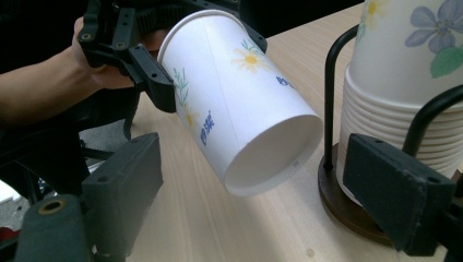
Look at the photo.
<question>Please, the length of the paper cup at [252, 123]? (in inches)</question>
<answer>3.9 in.</answer>
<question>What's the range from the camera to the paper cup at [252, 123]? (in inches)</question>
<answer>3.6 in.</answer>
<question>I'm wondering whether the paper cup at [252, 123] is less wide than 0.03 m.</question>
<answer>No.</answer>
